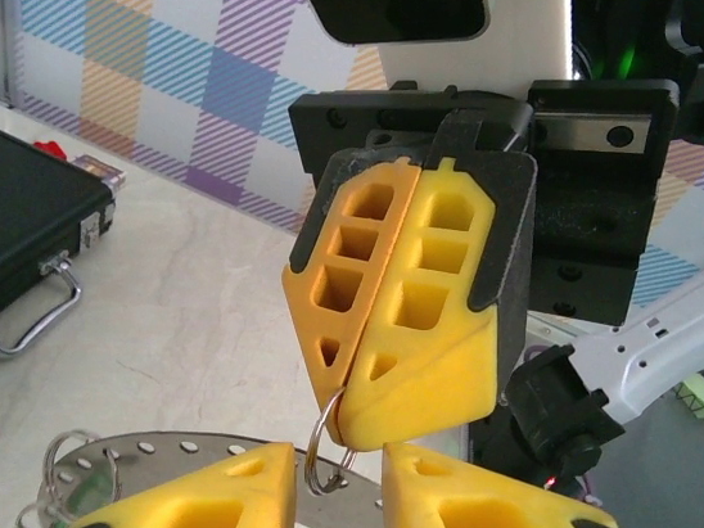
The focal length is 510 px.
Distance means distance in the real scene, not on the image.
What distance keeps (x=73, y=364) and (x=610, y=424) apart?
44.0cm

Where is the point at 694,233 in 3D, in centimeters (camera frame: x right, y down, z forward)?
(45.3, -4.0, 67.9)

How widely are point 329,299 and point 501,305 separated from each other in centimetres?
3.9

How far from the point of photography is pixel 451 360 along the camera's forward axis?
9.9cm

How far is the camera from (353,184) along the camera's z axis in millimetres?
126

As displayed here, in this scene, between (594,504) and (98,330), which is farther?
(594,504)

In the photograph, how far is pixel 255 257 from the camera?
0.614m

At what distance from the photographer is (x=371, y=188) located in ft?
0.406

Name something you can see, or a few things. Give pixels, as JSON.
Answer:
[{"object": "small ring", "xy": [311, 465]}]

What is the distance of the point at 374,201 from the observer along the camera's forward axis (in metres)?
0.125

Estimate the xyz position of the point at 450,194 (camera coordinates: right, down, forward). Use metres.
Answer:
(0.022, -0.016, 0.116)

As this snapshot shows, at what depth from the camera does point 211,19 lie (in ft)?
2.078

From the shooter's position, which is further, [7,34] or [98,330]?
[7,34]

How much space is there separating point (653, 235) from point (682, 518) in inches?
13.75

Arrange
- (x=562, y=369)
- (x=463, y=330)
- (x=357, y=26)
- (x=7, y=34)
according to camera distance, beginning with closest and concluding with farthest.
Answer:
(x=463, y=330), (x=357, y=26), (x=562, y=369), (x=7, y=34)

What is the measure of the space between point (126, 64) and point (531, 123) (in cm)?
69.8

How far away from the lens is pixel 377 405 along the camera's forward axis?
9.8 cm

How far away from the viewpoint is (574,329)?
76.2 cm
